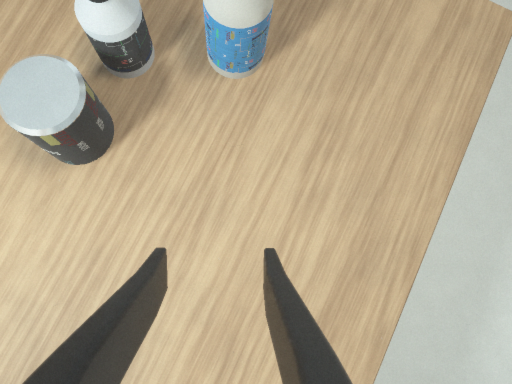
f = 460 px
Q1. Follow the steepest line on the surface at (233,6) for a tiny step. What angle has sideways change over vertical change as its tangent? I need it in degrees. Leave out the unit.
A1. 29

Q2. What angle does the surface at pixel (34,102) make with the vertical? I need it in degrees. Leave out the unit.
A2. 90

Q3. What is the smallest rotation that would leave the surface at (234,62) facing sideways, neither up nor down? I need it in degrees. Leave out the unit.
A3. 0

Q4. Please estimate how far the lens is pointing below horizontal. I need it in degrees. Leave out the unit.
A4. 79

